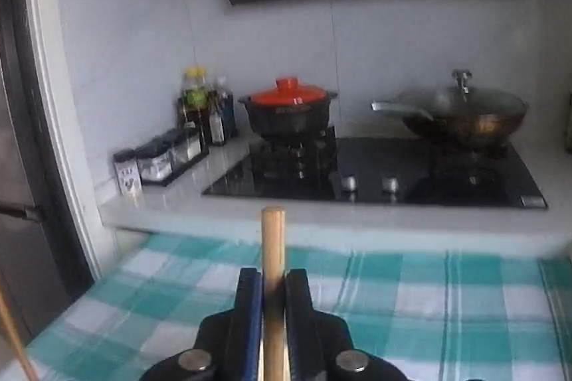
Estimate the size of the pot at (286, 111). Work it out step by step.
Physical size ≈ 20.4 cm
Edges: (247, 112), (330, 103)
Size in pixels = √((330 - 247)² + (112 - 103)²) = 83 px
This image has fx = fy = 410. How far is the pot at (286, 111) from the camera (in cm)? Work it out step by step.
Depth = focal length × physical size / size in pixels = 410 × 20.4 / 83 = 100.8 cm
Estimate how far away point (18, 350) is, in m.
0.20
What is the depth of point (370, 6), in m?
1.10
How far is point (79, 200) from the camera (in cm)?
88.3
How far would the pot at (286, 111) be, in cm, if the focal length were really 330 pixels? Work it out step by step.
Depth = focal length × physical size / size in pixels = 330 × 20.4 / 83 = 81.1 cm
